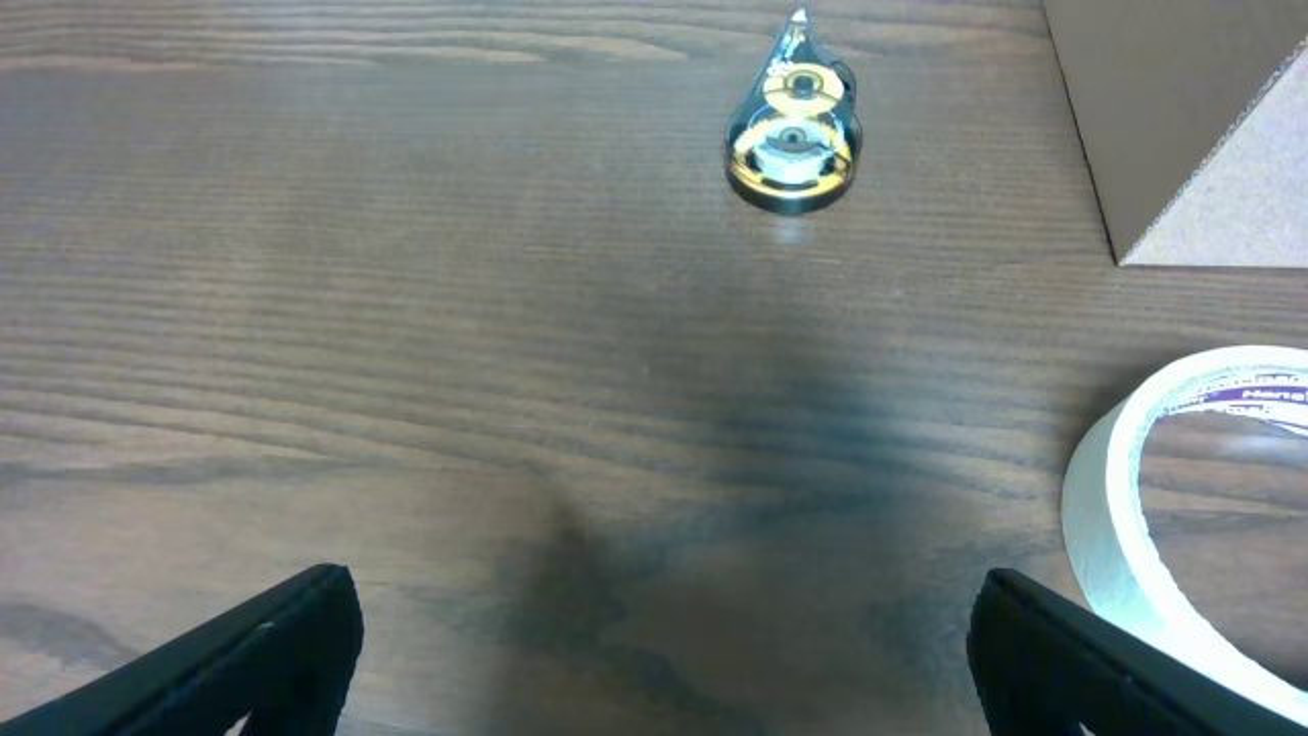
Any idea how wide the small yellow correction-tape dispenser at (x=791, y=129) is? Round it. Answer: about 5 cm
the depth at the small yellow correction-tape dispenser at (x=791, y=129)? Round it. Answer: about 23 cm
Between the white tape roll at (x=1247, y=381) and the small yellow correction-tape dispenser at (x=791, y=129), what's the distance? Round it. Answer: about 15 cm
